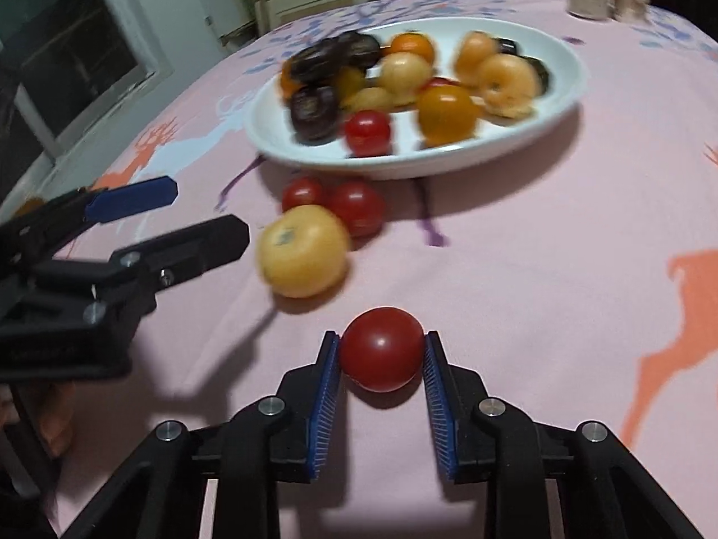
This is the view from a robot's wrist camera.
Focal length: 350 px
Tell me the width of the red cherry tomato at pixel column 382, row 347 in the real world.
2.7 centimeters
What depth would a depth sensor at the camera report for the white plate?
22.4 centimeters
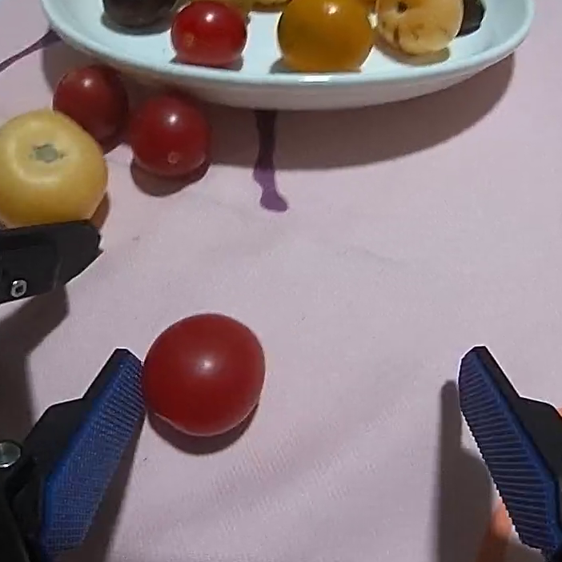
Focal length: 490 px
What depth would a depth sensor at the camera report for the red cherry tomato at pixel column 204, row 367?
10.6 centimeters
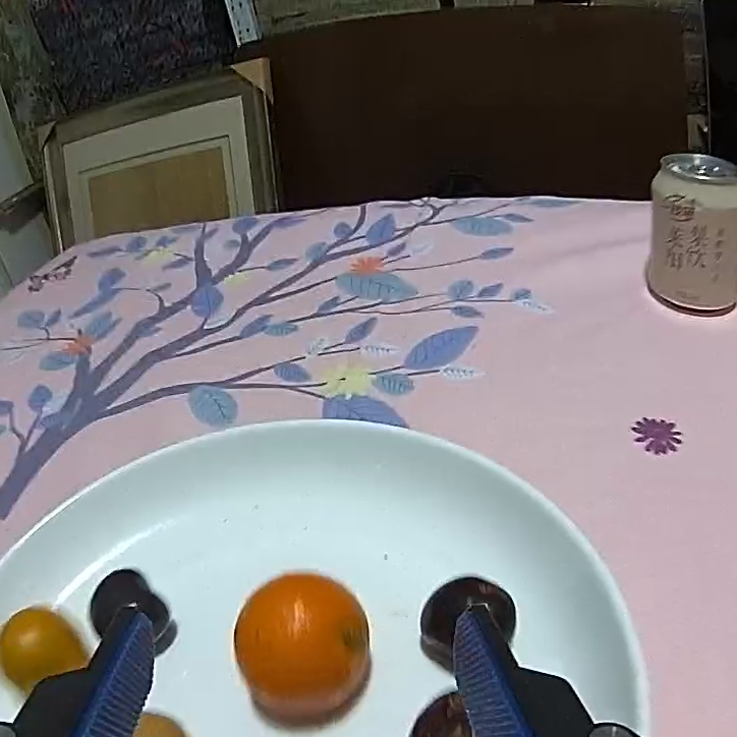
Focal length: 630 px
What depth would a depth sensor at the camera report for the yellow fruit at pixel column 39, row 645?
20.6 centimeters
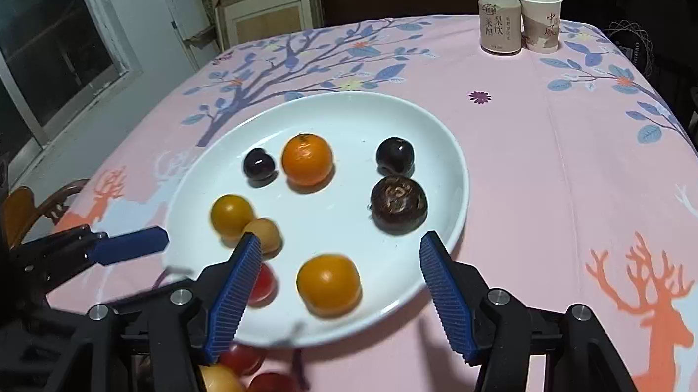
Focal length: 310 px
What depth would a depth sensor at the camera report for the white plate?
23.8 centimeters
